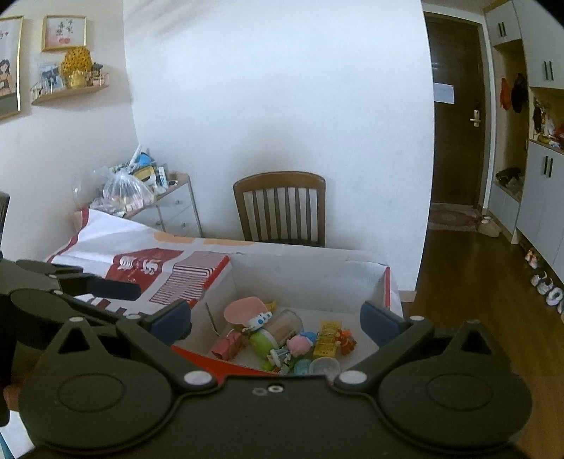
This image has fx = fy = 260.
Query: Does the spot at pixel (498, 189) fall at a range of less than 400cm from the camera? (Y/N)
Result: Y
Query: At what distance from the camera does the spot at pixel (107, 48) appear (cm)? Reply in plain English.
Result: I'd say 95.8cm.
Query: From the spot at pixel (402, 140), how far is the spot at pixel (248, 334) (cm)? Reply in plain English.
Result: Close to 105.9cm.
Query: How far away does the spot at pixel (443, 181) sit from the point where this was shot (cm)? Reply in plain English.
Result: 235.3cm, roughly.
Query: Checking: how far is the spot at pixel (498, 189) from the spot at pixel (437, 193) (cm)? Reply in plain English.
Result: Close to 71.9cm.
Query: Estimate the real-world distance between the spot at pixel (210, 297) and the spot at pixel (443, 181). (Unit: cm) Reply in plain English.
Result: About 280.9cm, straight-line.
Query: how about the spot at pixel (437, 193), is it farther than 180cm from the camera
(Y/N)
Result: Y
